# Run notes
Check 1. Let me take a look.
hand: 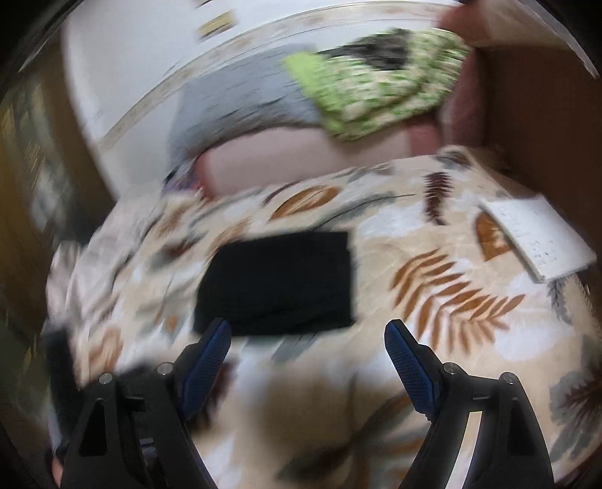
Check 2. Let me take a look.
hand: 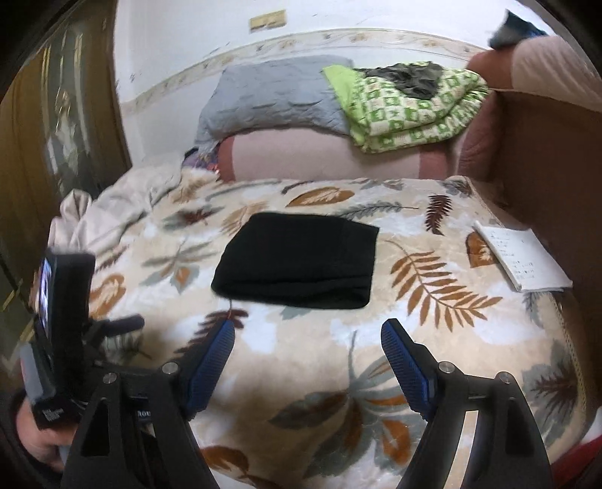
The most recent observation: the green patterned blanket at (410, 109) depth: 466 millimetres
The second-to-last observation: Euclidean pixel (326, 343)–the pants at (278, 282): 83 millimetres
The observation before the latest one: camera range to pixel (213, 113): 572 millimetres
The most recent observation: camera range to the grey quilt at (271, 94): 603 millimetres
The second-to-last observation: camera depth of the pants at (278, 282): 249 millimetres
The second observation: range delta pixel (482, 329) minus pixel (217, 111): -453 millimetres
